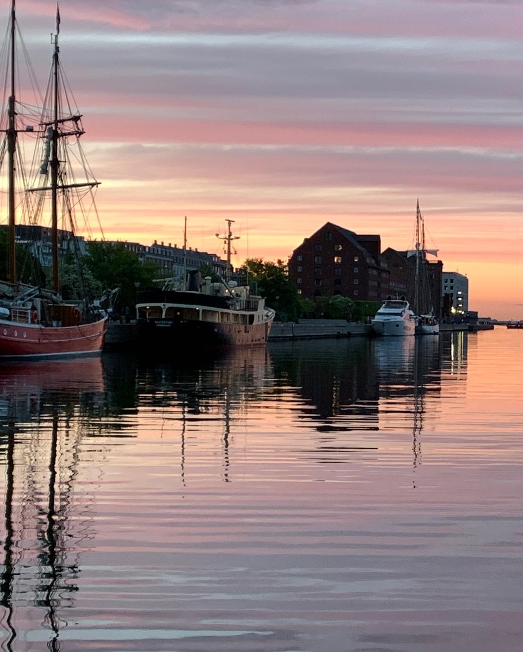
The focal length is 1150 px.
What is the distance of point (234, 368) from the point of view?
62.2 metres

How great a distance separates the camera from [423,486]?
17.0 metres

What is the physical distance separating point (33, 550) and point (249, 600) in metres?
2.95

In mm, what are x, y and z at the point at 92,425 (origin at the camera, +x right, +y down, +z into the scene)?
(-3890, 2295, 26500)

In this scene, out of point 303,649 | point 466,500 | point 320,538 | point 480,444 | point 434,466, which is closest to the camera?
point 303,649

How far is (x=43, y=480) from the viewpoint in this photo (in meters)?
17.1

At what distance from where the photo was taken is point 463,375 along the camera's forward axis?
187ft

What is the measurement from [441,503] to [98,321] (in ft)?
211

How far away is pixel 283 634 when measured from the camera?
888 centimetres

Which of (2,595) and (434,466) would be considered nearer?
(2,595)

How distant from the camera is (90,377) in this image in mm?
49469

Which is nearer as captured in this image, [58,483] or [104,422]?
[58,483]

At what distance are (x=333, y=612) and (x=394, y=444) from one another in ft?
45.1

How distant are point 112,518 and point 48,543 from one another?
1640mm

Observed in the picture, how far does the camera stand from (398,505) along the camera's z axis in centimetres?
1521

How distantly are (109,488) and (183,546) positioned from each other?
14.1ft

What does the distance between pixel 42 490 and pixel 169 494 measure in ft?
5.92

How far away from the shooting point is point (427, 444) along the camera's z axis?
23.0 meters

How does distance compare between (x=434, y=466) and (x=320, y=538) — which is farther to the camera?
(x=434, y=466)

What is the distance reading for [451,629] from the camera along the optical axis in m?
9.11

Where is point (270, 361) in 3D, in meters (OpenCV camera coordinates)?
(0.56, 2.25, 73.81)

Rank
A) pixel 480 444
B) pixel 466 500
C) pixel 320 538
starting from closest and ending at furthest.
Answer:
1. pixel 320 538
2. pixel 466 500
3. pixel 480 444

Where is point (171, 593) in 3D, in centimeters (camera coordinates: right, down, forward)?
(-79, 235, 1012)
